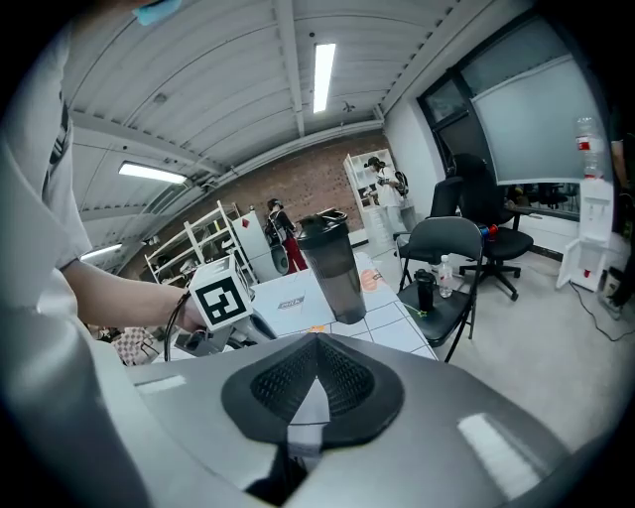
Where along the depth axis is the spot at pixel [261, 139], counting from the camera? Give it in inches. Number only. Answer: 97.8
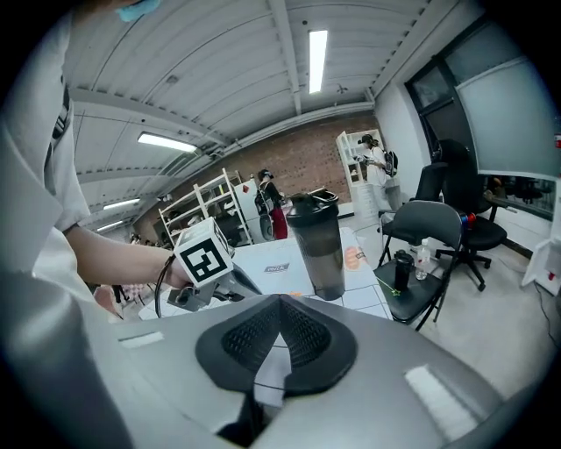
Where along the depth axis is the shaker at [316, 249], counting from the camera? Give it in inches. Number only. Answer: 8.2
